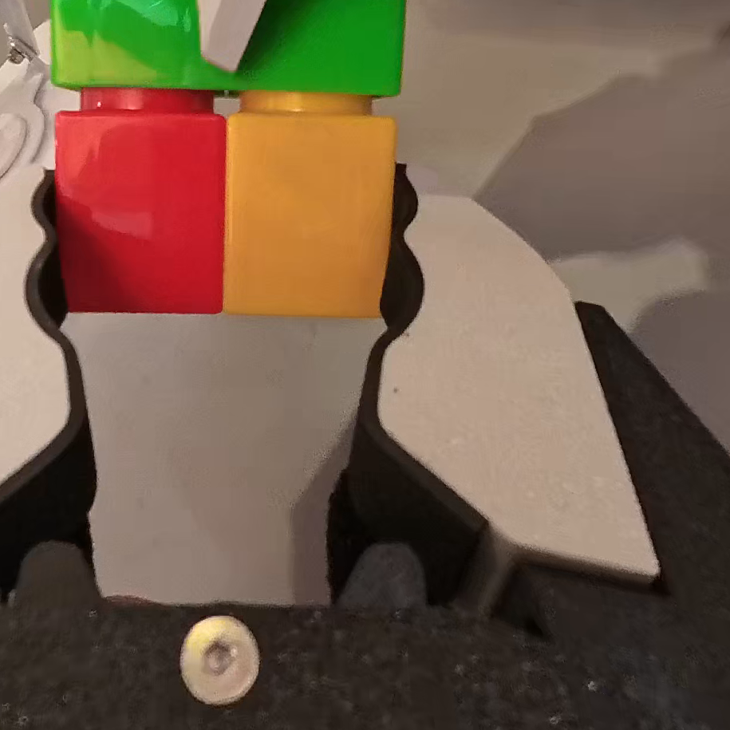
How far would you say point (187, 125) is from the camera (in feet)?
0.346

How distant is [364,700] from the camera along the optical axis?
5.5 centimetres

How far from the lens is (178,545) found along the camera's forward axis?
8.43 inches

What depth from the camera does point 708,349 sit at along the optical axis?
7.21 inches

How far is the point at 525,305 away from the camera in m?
0.095

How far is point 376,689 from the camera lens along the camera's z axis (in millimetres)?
55

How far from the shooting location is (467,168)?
224 millimetres
